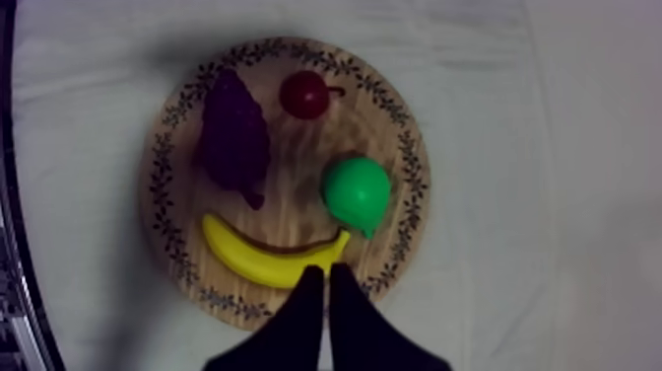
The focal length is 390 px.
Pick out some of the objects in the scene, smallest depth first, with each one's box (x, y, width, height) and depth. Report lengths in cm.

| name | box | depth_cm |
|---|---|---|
| purple grape bunch | [198, 69, 73, 141] | 31.8 |
| yellow banana | [202, 214, 148, 74] | 34.0 |
| red cherry | [280, 70, 59, 49] | 34.6 |
| green toy fruit | [322, 157, 69, 82] | 35.2 |
| round wooden board | [139, 37, 291, 294] | 40.7 |

